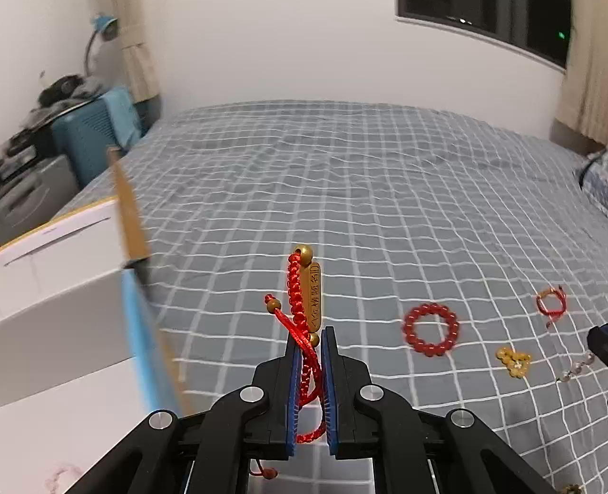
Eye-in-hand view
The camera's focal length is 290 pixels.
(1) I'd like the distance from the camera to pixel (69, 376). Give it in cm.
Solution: Maybe 23.9 cm.
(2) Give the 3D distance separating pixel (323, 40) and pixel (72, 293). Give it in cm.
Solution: It comes to 107.8 cm.
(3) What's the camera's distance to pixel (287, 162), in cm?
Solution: Close to 72.9 cm.
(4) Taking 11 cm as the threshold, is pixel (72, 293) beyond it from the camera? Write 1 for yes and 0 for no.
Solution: 1
